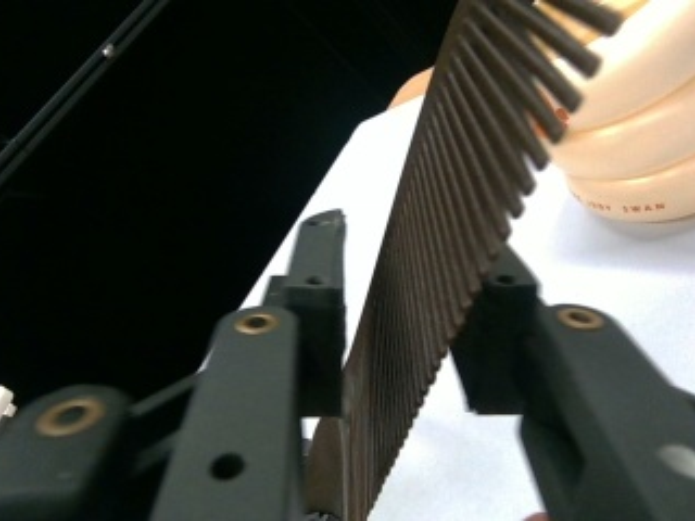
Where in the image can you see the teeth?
[452, 218]

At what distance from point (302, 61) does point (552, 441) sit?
4.491ft

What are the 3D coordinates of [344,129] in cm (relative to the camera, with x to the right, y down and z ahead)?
(-0.8, -38.4, 137.9)

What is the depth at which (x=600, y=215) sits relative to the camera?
24.9 cm

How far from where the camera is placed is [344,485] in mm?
128

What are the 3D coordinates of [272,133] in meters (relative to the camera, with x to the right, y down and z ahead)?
(-0.200, -0.341, 1.270)

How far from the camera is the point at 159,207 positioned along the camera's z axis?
113.6 centimetres

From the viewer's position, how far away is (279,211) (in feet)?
4.242

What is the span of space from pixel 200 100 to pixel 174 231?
32.7cm

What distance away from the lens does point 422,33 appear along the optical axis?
4.555 feet

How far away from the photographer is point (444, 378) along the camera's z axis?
10.34 inches

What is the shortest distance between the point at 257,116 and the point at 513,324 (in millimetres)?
1257

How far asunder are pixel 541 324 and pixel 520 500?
153 millimetres

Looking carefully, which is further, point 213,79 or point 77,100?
point 213,79

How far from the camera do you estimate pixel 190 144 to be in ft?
3.809

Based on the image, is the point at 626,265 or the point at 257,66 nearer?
the point at 626,265

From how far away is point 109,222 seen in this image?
1.083 metres

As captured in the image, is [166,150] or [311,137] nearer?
[166,150]
